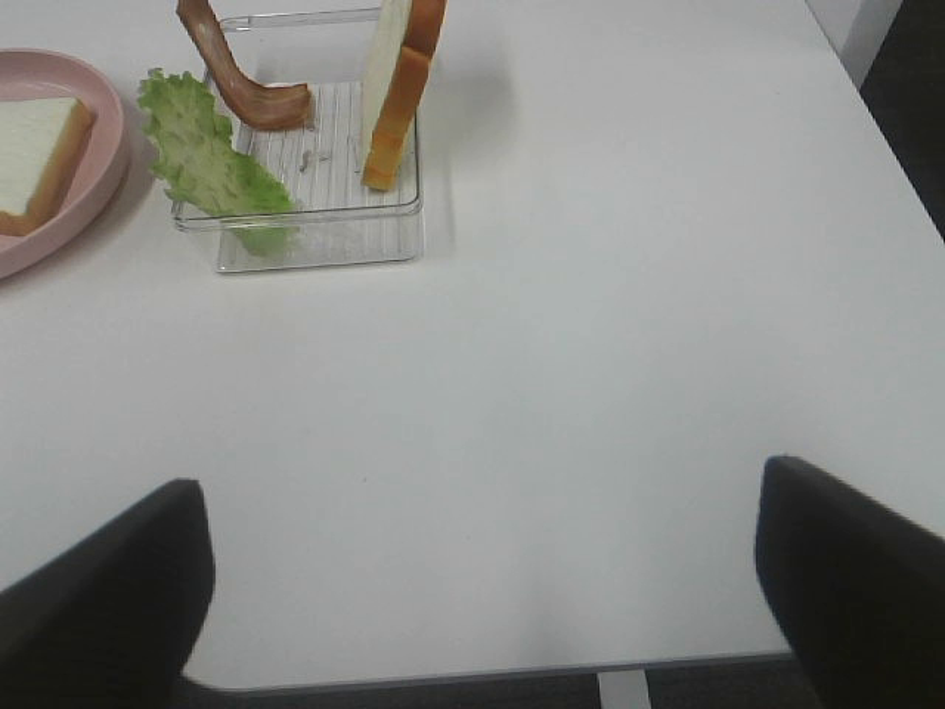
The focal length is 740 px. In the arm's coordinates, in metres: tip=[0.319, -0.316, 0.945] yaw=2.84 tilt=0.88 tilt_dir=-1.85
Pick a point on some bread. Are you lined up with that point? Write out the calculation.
Bread: at (408, 25)
Where the gripper would land if lowered vertically: (475, 656)
Gap right in the image ≈ -0.031 m
Gap up in the image ≈ 0.286 m
Image right, in the arm's axes = (cos(yaw), sin(yaw)) = (cos(2.84), sin(2.84)) = (-0.955, 0.297)
Image up, in the arm's axes = (-sin(yaw), cos(yaw)) = (-0.297, -0.955)
Move = gap right * image right + gap up * image up = -0.031 * (-0.955, 0.297) + 0.286 * (-0.297, -0.955) = (-0.055, -0.282) m
Goal = tip + move = (0.319, -0.316) + (-0.055, -0.282) = (0.264, -0.598) m
Length of the move = sqrt((-0.055)^2 + (-0.282)^2) = 0.287 m
Lined up (within 0.02 m)? 0.287 >= 0.02, so no
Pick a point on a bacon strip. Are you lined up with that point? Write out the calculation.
Bacon strip: at (263, 107)
Where the gripper would land if lowered vertically: (475, 656)
Gap right in the image ≈ -0.137 m
Gap up in the image ≈ 0.335 m
Image right, in the arm's axes = (cos(yaw), sin(yaw)) = (cos(2.84), sin(2.84)) = (-0.955, 0.297)
Image up, in the arm's axes = (-sin(yaw), cos(yaw)) = (-0.297, -0.955)
Move = gap right * image right + gap up * image up = -0.137 * (-0.955, 0.297) + 0.335 * (-0.297, -0.955) = (0.031, -0.361) m
Goal = tip + move = (0.319, -0.316) + (0.031, -0.361) = (0.350, -0.677) m
Length of the move = sqrt(0.031^2 + (-0.361)^2) = 0.362 m
Lined up (within 0.02 m)? 0.362 >= 0.02, so no
